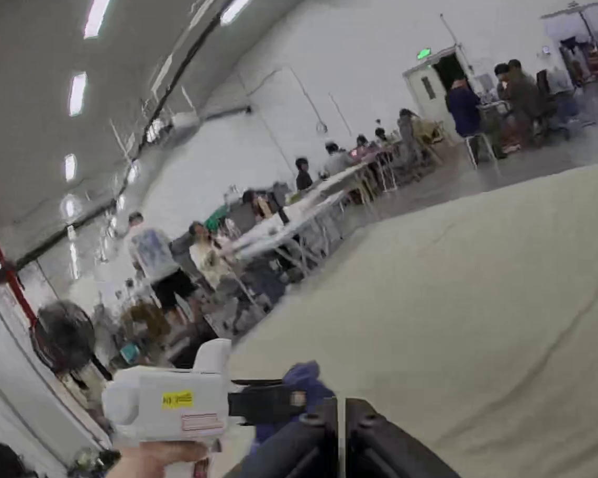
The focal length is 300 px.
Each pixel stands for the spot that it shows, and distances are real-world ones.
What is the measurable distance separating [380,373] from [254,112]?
959.6 centimetres

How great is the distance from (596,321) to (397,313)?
1.639 feet

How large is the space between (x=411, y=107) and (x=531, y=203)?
646.8 centimetres

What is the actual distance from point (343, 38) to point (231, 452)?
8.082 m

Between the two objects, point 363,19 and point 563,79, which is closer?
point 563,79

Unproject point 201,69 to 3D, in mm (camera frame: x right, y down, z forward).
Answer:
(-2949, -4947, 7633)

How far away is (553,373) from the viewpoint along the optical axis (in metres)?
0.314

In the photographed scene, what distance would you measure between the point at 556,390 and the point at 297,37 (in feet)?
29.026

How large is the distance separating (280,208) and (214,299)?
173.6 centimetres

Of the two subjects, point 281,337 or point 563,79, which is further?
point 563,79

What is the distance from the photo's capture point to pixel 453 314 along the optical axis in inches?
24.05

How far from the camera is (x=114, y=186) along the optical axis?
27.632 feet

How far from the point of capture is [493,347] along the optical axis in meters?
0.450

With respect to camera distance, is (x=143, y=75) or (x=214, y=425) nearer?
(x=214, y=425)

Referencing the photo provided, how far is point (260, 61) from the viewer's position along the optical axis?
8.024m

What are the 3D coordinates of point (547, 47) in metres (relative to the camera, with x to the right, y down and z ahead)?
(4.715, -4.113, 3.741)

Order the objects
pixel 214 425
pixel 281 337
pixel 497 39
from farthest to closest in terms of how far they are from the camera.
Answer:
pixel 497 39 > pixel 281 337 > pixel 214 425

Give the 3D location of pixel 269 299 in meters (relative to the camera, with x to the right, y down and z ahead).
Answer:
(-0.287, 0.575, 2.832)

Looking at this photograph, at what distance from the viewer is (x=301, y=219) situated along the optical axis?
1563mm

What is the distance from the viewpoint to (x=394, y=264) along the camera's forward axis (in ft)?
3.426

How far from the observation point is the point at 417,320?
0.674 m

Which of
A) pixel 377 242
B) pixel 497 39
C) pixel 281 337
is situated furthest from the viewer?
pixel 497 39

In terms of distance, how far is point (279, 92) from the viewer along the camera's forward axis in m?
8.186
